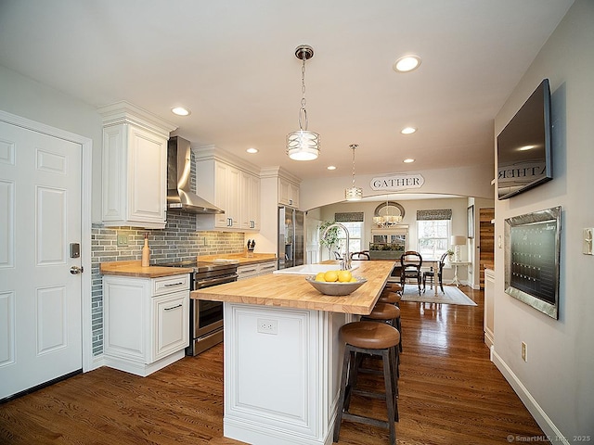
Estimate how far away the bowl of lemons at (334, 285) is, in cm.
164.0
